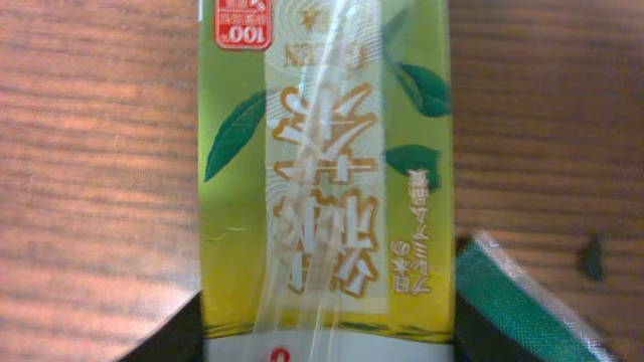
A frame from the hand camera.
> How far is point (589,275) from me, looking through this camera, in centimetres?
Approximately 11.4 cm.
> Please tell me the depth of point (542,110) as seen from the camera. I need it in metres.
The camera is 0.114 m from point (542,110).
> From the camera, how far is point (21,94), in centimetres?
The camera is 10.6 cm from point (21,94).
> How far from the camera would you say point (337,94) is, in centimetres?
Around 6.9 cm.
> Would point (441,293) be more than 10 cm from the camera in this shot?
No
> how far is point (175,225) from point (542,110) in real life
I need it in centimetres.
About 13.3 cm.
